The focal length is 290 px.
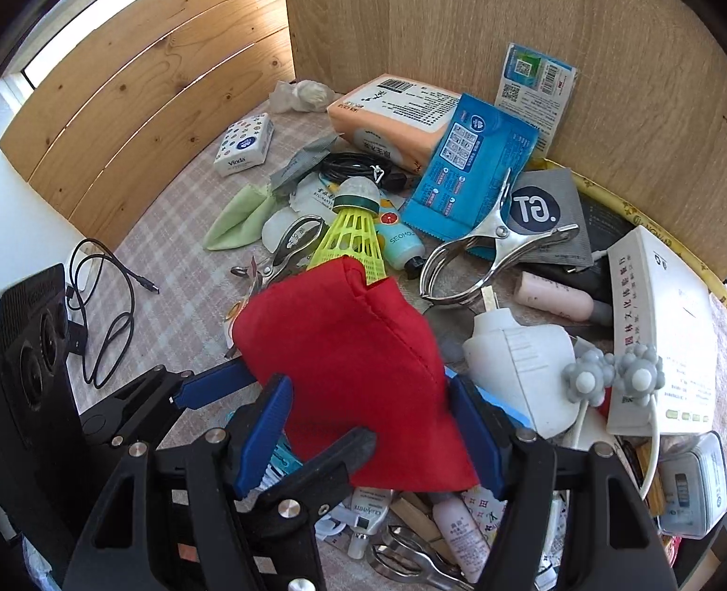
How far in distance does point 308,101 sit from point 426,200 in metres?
0.20

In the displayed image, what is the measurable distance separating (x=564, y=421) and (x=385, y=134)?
0.21 metres

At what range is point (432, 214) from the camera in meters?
0.18

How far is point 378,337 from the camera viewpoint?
0.10 metres

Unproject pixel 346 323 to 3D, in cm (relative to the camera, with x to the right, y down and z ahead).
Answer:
(-0.6, 1.0, 9.8)

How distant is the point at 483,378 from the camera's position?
0.12 meters

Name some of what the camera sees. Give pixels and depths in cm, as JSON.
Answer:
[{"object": "yellow shuttlecock", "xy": [352, 238], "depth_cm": 14.3}]

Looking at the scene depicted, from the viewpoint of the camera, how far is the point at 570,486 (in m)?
0.05

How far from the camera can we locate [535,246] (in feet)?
0.48

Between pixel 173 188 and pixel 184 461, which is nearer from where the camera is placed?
pixel 184 461

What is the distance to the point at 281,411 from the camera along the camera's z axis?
98mm

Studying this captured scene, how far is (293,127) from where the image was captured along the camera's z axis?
28.1 centimetres

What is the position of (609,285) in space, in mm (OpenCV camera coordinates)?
(161, -8, 140)

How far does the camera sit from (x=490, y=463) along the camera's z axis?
6.5 cm

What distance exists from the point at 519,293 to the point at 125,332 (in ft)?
1.13

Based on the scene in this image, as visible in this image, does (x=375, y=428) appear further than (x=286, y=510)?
Yes

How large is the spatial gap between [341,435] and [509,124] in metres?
0.23
